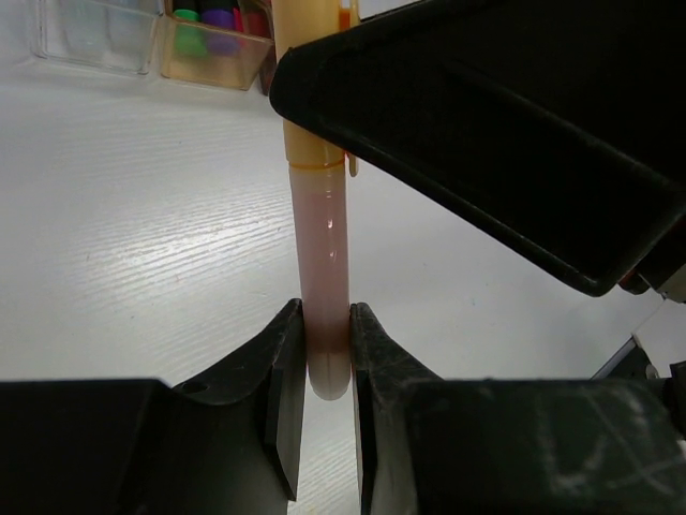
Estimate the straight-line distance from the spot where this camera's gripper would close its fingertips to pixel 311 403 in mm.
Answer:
49

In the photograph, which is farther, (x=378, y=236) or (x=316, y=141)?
(x=378, y=236)

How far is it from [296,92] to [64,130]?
0.892 ft

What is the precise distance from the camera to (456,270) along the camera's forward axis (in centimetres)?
42.0

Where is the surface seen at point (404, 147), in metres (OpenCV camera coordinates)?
(0.012, -0.023, 0.084)

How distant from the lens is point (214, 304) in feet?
0.964

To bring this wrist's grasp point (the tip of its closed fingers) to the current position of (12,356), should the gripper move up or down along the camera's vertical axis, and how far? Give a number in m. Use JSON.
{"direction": "down", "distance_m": 0.035}

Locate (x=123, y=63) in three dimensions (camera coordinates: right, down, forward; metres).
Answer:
(-0.167, -0.150, 0.312)

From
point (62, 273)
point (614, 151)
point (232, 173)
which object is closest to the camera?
point (614, 151)

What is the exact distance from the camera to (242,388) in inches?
2.89

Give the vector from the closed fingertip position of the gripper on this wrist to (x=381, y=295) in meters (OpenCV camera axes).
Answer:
(0.036, 0.012, 0.216)

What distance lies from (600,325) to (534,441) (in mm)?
572

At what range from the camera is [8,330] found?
0.233m

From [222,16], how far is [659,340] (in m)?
0.646

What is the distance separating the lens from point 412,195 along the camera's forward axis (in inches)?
16.61

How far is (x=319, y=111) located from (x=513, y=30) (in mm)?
38

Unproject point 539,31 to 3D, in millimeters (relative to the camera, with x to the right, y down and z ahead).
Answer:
(34, -41, 73)

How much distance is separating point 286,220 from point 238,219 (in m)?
0.040

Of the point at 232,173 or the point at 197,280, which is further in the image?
the point at 232,173

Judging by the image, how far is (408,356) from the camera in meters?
0.092

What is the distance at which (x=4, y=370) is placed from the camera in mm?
227

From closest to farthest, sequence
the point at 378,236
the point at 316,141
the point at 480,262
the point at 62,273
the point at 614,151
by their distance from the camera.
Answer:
the point at 614,151 → the point at 316,141 → the point at 62,273 → the point at 378,236 → the point at 480,262

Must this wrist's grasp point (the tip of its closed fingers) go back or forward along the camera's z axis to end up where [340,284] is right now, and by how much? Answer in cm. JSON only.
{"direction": "back", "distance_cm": 3.4}

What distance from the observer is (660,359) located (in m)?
0.547

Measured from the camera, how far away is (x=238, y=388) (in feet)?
0.241

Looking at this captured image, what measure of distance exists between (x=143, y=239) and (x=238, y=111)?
0.140 m

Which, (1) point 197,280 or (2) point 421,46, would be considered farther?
(1) point 197,280
